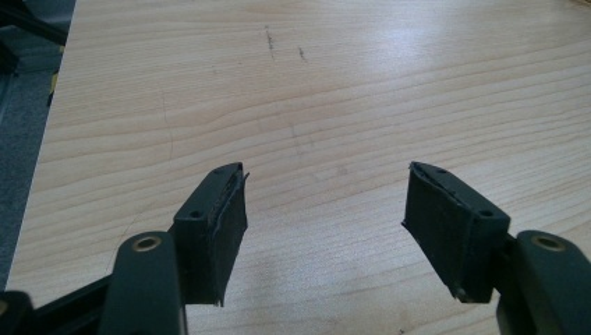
Estimate depth: the point at <382, 169>. [m]
=> roughly 0.171 meters
Which object lies further away from the lens, the point at <21, 164> or the point at <393, 258>?
=> the point at <21, 164>
Need depth of the point at <455, 35> from the camera. [m]
=> roughly 0.233 meters
